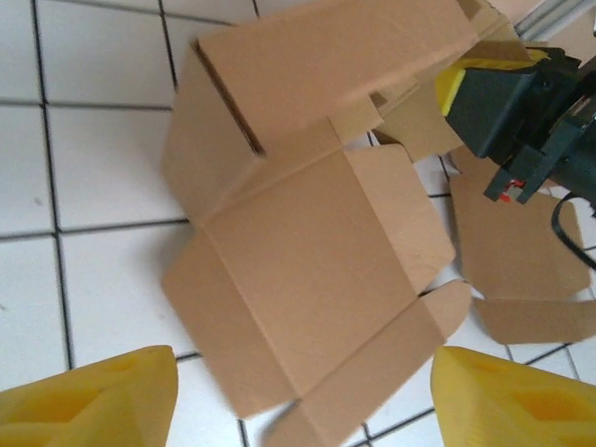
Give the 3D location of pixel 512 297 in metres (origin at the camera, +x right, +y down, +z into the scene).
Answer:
(0.244, 0.084, 0.449)

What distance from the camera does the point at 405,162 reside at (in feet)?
1.218

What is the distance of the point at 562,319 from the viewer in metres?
0.472

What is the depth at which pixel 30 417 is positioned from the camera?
0.066m

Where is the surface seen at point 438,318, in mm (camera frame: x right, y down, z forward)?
(132, 89, 372)

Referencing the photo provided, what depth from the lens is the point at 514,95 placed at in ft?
0.719

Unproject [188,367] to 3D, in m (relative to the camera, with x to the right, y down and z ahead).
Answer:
(-0.077, 0.101, 0.277)

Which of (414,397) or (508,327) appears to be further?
(508,327)

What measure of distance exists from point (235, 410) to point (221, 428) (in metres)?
0.015

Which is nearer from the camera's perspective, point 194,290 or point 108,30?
point 194,290

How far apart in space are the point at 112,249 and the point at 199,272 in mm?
66

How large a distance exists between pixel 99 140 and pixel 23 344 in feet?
0.492

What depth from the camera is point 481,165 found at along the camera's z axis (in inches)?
19.60

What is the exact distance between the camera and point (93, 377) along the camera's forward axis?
75 millimetres

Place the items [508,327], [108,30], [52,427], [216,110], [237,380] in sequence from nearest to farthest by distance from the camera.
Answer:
[52,427]
[216,110]
[237,380]
[108,30]
[508,327]

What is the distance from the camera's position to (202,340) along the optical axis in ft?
0.921

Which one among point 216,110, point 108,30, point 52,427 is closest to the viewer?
point 52,427

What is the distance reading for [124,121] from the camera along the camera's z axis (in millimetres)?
313

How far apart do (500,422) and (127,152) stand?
0.305m

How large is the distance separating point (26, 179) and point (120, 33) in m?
0.153

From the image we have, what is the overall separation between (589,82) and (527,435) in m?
0.224

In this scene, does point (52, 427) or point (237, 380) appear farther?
point (237, 380)

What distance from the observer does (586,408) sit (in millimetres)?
66
